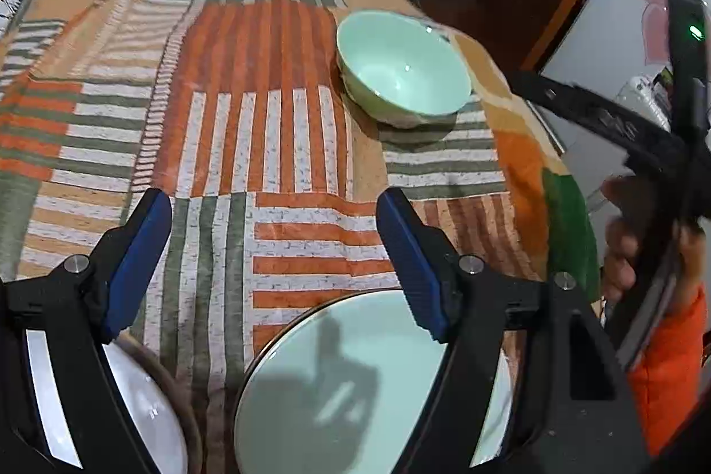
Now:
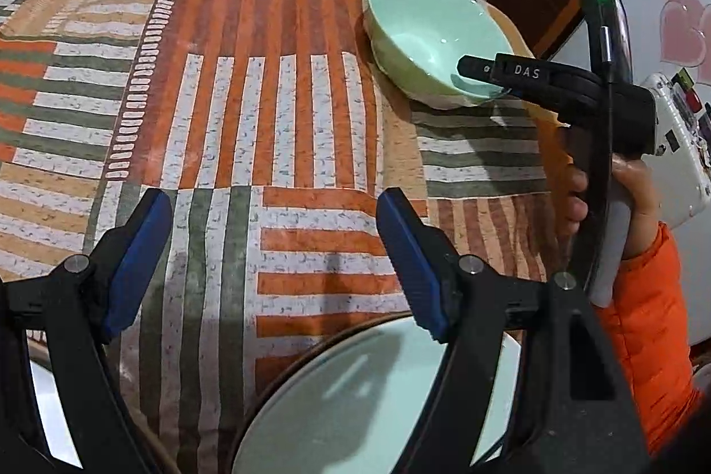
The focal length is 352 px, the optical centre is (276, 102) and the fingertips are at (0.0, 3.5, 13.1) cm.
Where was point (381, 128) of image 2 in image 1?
[351, 145]
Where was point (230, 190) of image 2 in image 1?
[230, 196]
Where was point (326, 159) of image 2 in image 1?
[304, 170]
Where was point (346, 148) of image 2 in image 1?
[320, 162]
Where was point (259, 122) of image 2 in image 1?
[252, 144]
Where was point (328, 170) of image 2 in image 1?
[306, 179]
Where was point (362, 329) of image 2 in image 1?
[335, 301]
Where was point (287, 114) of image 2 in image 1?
[273, 137]
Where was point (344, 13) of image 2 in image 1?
[321, 53]
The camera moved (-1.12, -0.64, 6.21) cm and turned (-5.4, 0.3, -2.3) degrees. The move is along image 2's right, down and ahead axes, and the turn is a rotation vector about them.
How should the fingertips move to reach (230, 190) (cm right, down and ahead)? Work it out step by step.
Match in image 1: (230, 196)
Lens distortion: small
With the camera's turn undone = (230, 196) rotated by (5.4, -0.3, 2.3) degrees = (226, 159)
Disparity in y = 159 − 190 = -31 px
Pixels from centre = 159 − 102 = 57 px
Depth = (focal length × move down − pixels from centre × move ahead) / disparity = (352 × (-0.64) − 57 × 6.21) / (-31) = (-225.28 − 353.97) / (-31) = -579.25 / (-31) = 18.7 cm
Right of the camera = (x − centre x) × depth / focal length = (230 − 276) × 18.7 / 352 = -2.4 cm
Down from the camera = (y − centre y) × depth / focal length = (190 − 102) × 18.7 / 352 = 4.7 cm
Offset = (right, down, depth) − fingertips = (-2.4, 4.7, 18.7) − (0.0, 3.5, 13.1) = (-2.4, 1.2, 5.6) cm
Between the fingers? no
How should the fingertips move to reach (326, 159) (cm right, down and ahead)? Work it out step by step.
Match in image 1: (304, 170)
Lens distortion: small
With the camera's turn undone = (304, 170) rotated by (5.4, -0.3, 2.3) degrees = (300, 137)
Disparity in x = 300 − 326 = -26 px
Pixels from centre = 300 − 276 = 24 px
Depth = (focal length × move right − pixels from centre × move ahead) / disparity = (352 × (-1.12) − 24 × 6.21) / (-26) = (-394.24 − 149.04) / (-26) = -543.28 / (-26) = 20.9 cm
Right of the camera = (x − centre x) × depth / focal length = (326 − 276) × 20.9 / 352 = 3.0 cm
Down from the camera = (y − centre y) × depth / focal length = (159 − 102) × 20.9 / 352 = 3.4 cm
Offset = (right, down, depth) − fingertips = (3.0, 3.4, 20.9) − (0.0, 3.5, 13.1) = (3.0, -0.1, 7.8) cm
Between the fingers? no
